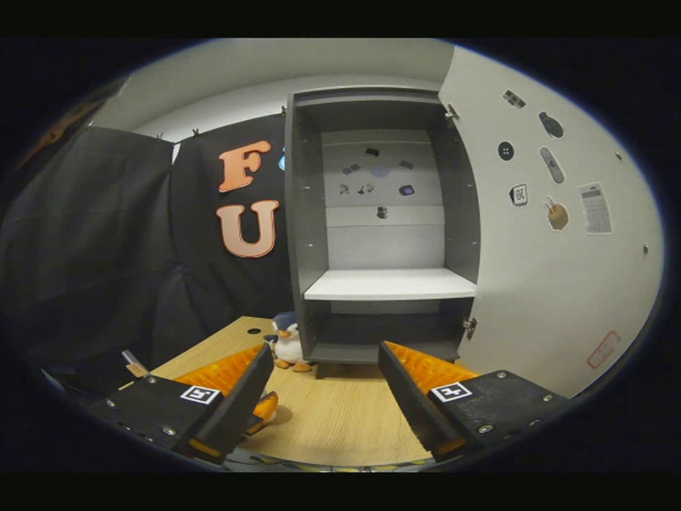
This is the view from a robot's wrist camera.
[request] The surface at <301, 257> nearer to the lens than the surface at <362, 275>?
[reply] Yes
[request] is the surface at <257, 225> more distant from the lens than the surface at <430, 269>
[reply] Yes
[request] Report the depth value at the surface at <464, 210>. Use centimetres. Reply in plain English.
[reply] From the lens, the surface at <464, 210> is about 51.9 cm away.
[request] checking depth order, the surface at <415, 396> or the surface at <347, 325> nearer the camera? Reply in plain English.
[reply] In the comparison between the surface at <415, 396> and the surface at <347, 325>, the closer to the camera is the surface at <415, 396>.
